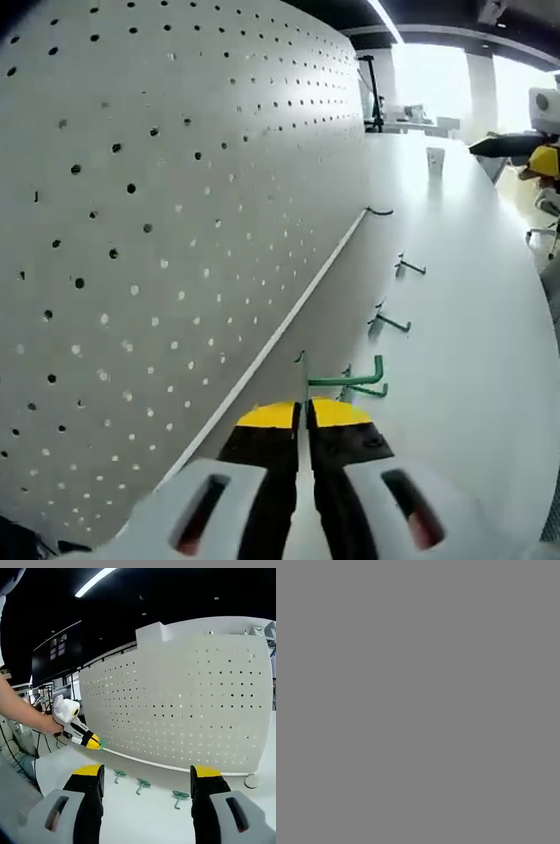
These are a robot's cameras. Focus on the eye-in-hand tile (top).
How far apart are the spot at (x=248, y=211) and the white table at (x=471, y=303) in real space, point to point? 0.282 m
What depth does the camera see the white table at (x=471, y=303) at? 0.241 m
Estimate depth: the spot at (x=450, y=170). 0.649 m
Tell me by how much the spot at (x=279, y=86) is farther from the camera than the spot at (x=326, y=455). 0.125 m
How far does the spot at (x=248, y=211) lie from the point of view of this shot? 0.197 m
